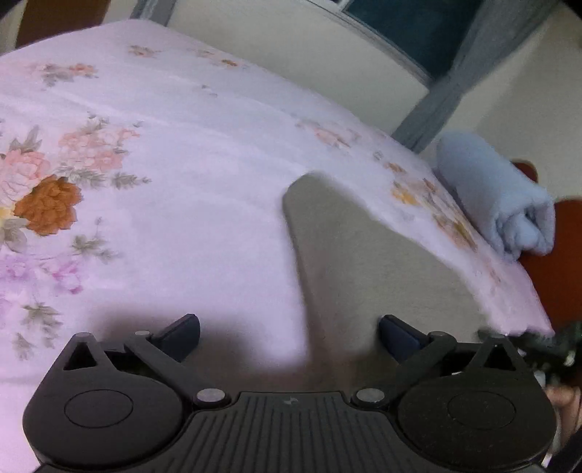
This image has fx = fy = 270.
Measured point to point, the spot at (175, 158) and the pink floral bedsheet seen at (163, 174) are 3.3 cm apart.
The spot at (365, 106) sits 144.3 cm from the camera.
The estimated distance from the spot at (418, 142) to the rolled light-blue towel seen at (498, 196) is 90.1 cm.
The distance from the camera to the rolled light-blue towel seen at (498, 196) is 73.7 cm.
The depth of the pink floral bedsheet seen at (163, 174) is 23.4 cm.
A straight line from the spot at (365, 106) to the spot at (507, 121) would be 102.8 cm long.
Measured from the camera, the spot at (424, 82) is 132.2 cm away.
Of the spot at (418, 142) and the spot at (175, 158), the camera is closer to the spot at (175, 158).
